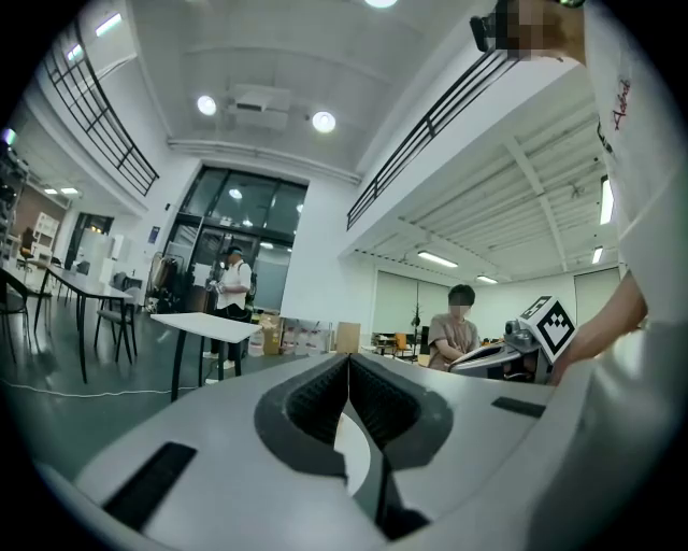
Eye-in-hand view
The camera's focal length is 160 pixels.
1. How far does the camera sit from pixel (352, 290)?
4.25 metres
2. In terms of distance from the camera, does pixel (376, 186) exceed pixel (302, 149)? Write 1 for yes and 0 for no.
0
3. Which one's further back, pixel (345, 121) or pixel (439, 349)?
pixel (345, 121)
